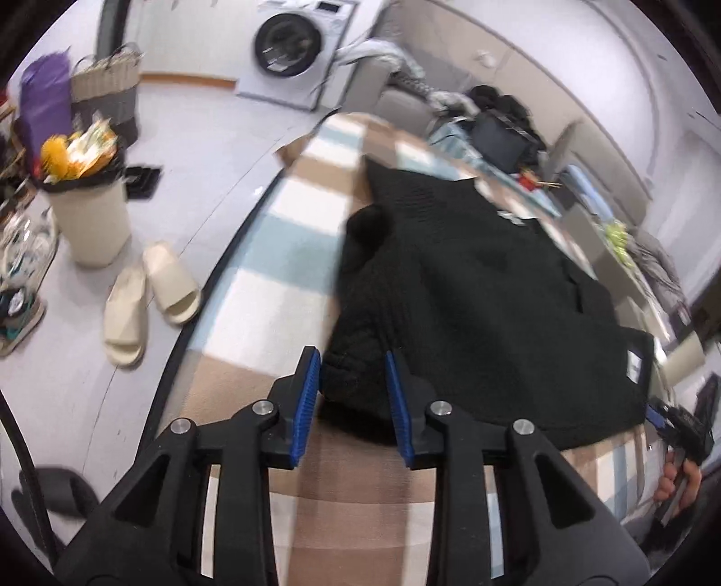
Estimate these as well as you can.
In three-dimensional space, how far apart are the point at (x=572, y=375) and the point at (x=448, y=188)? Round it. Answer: The vector from the point at (x=572, y=375) to the point at (x=448, y=188) has a length of 0.31 m.
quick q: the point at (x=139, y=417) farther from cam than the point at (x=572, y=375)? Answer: yes
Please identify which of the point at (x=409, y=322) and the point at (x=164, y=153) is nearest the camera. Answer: Between the point at (x=164, y=153) and the point at (x=409, y=322), the nearer to the camera turns out to be the point at (x=409, y=322).
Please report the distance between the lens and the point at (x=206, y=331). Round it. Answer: The distance from the camera to the point at (x=206, y=331) is 0.17 m.
